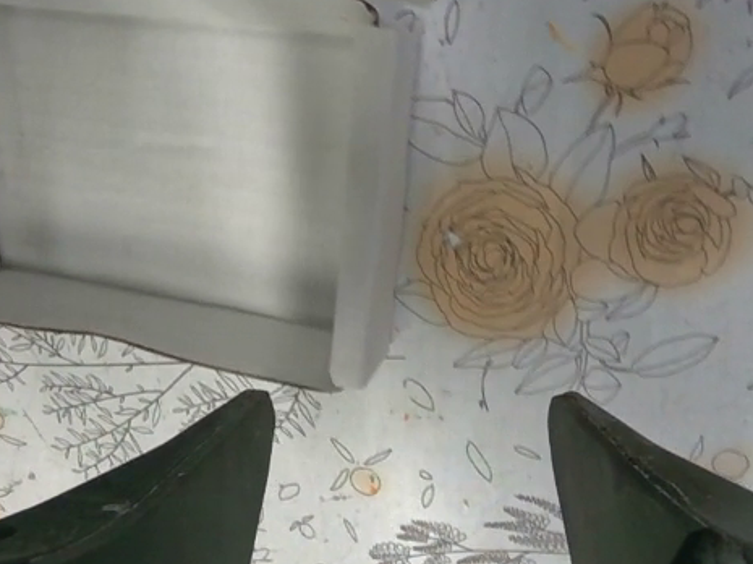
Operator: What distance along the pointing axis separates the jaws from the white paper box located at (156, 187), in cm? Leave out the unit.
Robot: 6.9
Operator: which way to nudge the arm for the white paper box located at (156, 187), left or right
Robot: left
